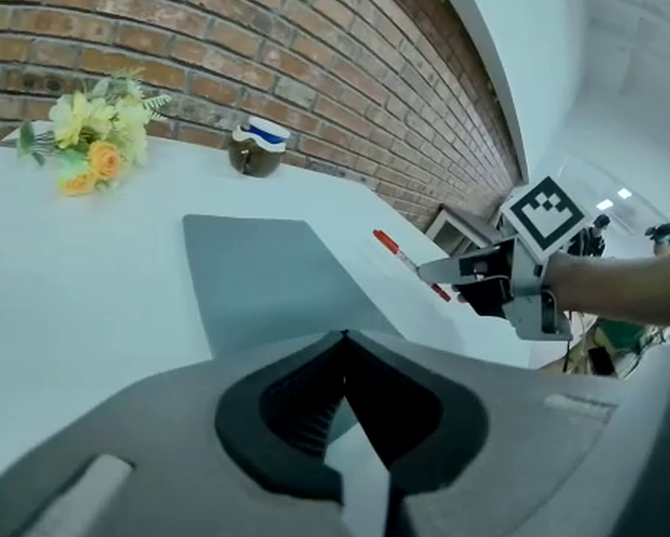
**Question:** Give me the depth of the grey book at (261, 278). Report lengths in cm. Number only.
**Answer:** 19.3

**Question:** From the viewpoint of this shot, is point (439, 73) under 44 cm away?
**Answer:** No

**Question:** Looking at this photo, what's the depth of point (168, 152), in cm? Number only.
**Answer:** 27.9

**Question:** What's the depth of point (209, 98) in this frame, in cm? Number only.
**Answer:** 36.6

**Question:** What's the camera depth reading for point (306, 361), in cm? Number only.
**Answer:** 8.4

**Question:** Report the point-to-point distance between point (439, 73) and the grey book at (261, 278). Report lengths in cm. Number only.
**Answer:** 93.6

**Question:** From the camera's point of view, is point (317, 310) or point (454, 58) farther away?
**Answer:** point (454, 58)

**Question:** what is distance of point (504, 155) to the camera
Report lengths in cm. Number only.
**Answer:** 139.1

